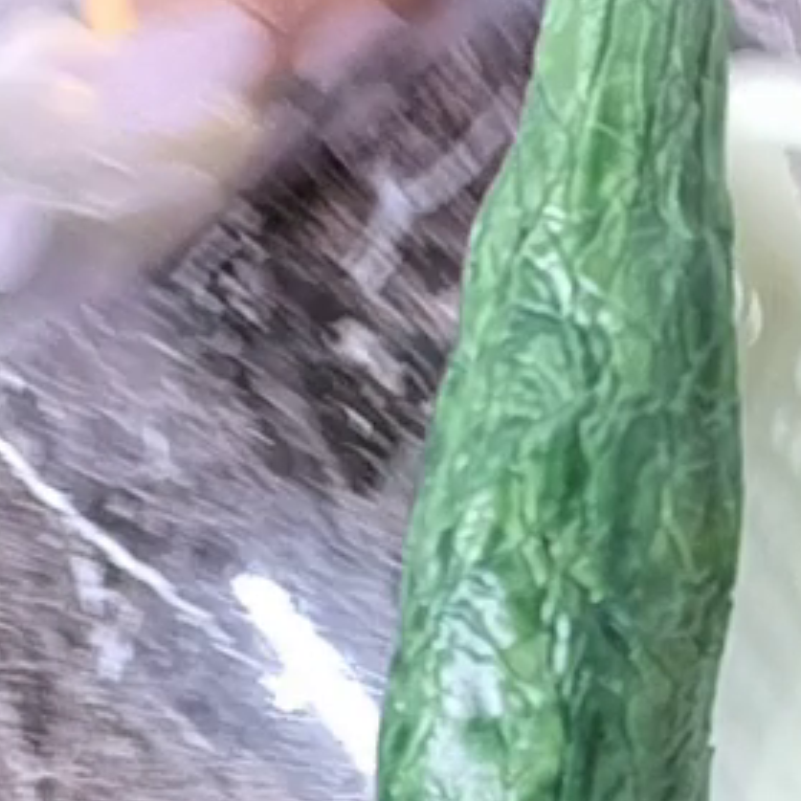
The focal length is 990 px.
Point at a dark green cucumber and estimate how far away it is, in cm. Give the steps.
Location: (569, 555)
Edges: (406, 547), (731, 585)
Span in the image = sqrt((731 - 406)^2 + (585 - 547)^2) = 327 px
Physical span ≈ 2.4 cm
Depth = focal length * physical span / span in the image = 990 * 2.4 / 327 = 7.3 cm
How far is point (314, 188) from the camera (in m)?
0.28
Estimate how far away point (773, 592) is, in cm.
21.5
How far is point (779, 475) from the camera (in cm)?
21.6
